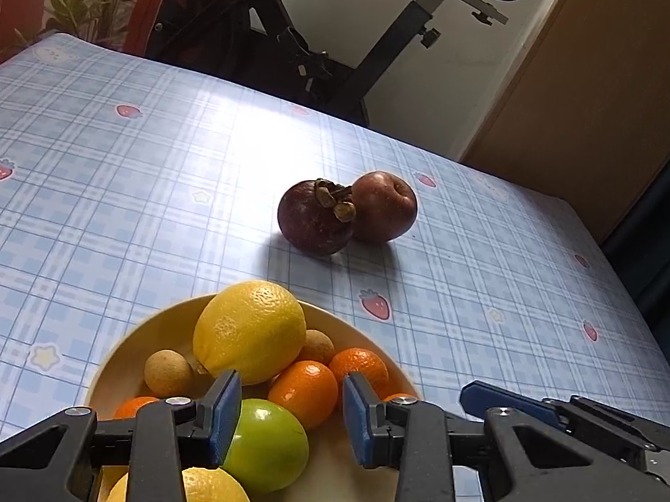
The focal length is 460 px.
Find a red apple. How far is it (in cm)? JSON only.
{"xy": [386, 201], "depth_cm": 36.4}
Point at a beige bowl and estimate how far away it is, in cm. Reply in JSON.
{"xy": [331, 480], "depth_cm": 23.4}
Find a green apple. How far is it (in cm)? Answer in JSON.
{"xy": [267, 455], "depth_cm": 19.2}
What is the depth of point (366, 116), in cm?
115.9
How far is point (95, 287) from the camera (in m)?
0.273
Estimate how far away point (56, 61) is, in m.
0.456
